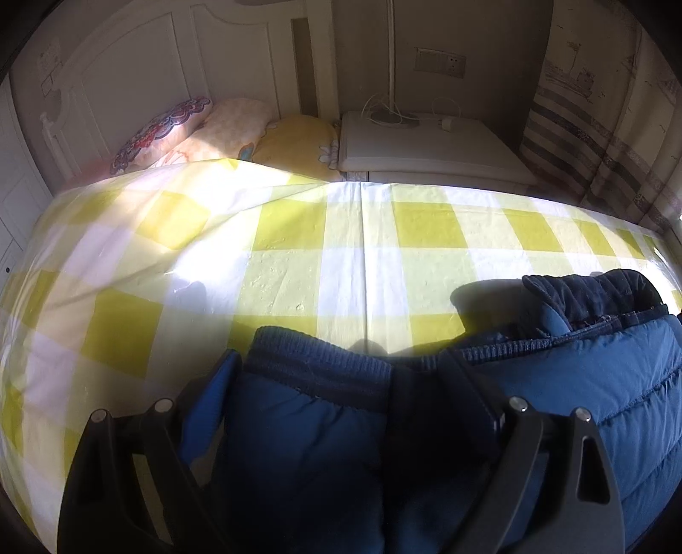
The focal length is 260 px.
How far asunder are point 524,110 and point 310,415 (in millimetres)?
1141

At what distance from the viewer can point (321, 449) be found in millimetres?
93

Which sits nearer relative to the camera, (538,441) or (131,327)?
(538,441)

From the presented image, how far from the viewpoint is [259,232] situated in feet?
0.681

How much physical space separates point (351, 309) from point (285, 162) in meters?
0.535

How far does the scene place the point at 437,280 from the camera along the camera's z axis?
0.174 meters

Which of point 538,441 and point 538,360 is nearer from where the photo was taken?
point 538,441

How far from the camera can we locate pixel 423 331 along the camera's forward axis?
155 millimetres

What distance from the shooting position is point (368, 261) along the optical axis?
0.613ft

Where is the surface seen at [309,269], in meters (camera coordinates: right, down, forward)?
(-0.021, -0.008, 0.186)

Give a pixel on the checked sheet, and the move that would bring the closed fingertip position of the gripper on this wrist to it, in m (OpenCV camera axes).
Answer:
[341,255], offset (0.002, -0.053, 0.061)

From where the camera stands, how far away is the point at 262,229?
0.210 meters

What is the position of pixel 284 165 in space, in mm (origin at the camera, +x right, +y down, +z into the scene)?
(-132, -276, 580)

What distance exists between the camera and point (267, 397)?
101 mm

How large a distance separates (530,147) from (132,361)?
0.917 meters

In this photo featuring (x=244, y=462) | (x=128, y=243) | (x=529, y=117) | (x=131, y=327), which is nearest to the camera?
(x=244, y=462)

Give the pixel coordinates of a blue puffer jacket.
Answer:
[597,383]

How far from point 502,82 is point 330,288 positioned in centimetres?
100.2

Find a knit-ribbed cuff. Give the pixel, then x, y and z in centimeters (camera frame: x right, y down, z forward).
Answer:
(316, 362), at (-1.0, 3.5, 11.0)

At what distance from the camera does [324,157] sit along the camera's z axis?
582 millimetres

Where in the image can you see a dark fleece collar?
(593, 294)
